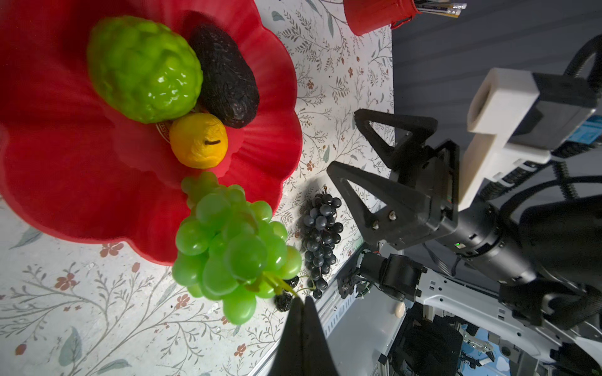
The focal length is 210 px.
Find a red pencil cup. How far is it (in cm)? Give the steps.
Position in the image: (368, 14)
Edges: (346, 17), (413, 17)
Apparent size = 413 - 346 = 67 px
Actual size: about 11.7 cm
Depth = focal length * actual size / apparent size = 210 * 11.7 / 67 = 36.7 cm
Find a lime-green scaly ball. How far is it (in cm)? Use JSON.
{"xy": [145, 72], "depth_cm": 14.3}
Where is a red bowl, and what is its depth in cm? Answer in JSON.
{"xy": [92, 173], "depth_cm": 16.9}
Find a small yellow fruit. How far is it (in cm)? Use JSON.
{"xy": [197, 132], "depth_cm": 18.5}
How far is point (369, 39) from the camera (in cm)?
46.5
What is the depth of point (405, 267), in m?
0.461
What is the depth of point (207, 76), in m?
0.197
